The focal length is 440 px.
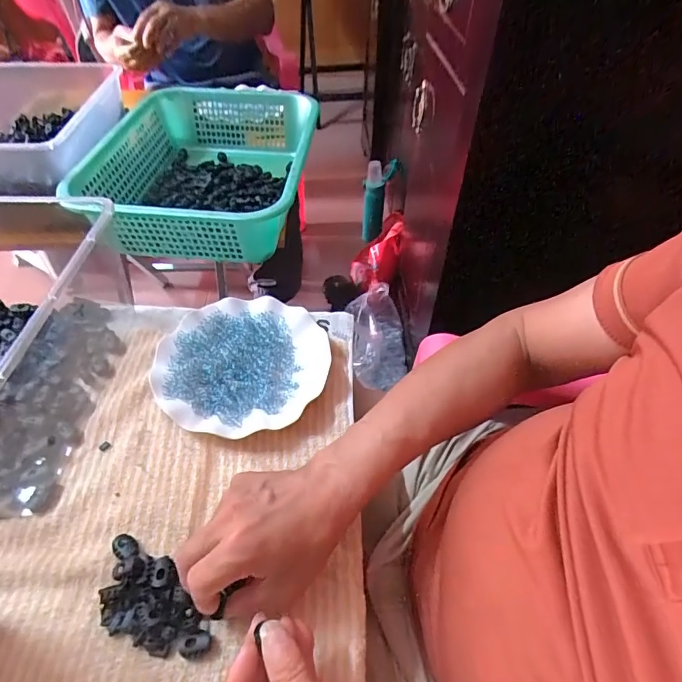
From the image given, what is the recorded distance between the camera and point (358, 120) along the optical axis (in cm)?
207.3

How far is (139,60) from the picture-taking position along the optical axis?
3.061ft

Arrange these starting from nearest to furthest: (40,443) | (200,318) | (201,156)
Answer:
1. (40,443)
2. (200,318)
3. (201,156)

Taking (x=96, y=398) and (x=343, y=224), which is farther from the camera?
(x=343, y=224)

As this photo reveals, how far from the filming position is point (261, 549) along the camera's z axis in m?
0.279

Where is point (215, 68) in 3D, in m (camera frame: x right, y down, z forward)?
(-0.379, -0.822, 1.321)

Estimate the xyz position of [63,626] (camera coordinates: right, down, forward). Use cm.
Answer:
(-20.7, 21.3, 32.6)

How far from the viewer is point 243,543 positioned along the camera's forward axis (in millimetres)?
277

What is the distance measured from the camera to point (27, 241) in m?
0.642

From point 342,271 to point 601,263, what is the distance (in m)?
1.104

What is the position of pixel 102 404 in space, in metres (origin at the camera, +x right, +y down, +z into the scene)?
(-0.246, 0.066, 0.450)

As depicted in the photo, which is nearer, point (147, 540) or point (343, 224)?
point (147, 540)

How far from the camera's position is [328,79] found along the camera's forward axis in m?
2.350

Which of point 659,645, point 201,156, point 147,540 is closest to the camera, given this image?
point 659,645

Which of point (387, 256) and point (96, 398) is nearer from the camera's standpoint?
point (96, 398)

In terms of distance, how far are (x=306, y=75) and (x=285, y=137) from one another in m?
1.707

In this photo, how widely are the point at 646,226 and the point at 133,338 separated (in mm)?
700

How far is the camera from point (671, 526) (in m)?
0.218

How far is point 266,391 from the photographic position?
0.443 m

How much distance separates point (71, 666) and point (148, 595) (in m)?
0.064

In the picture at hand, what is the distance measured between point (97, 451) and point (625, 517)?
1.400 ft

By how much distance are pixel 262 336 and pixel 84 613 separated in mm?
286

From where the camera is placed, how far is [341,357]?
49.8 cm
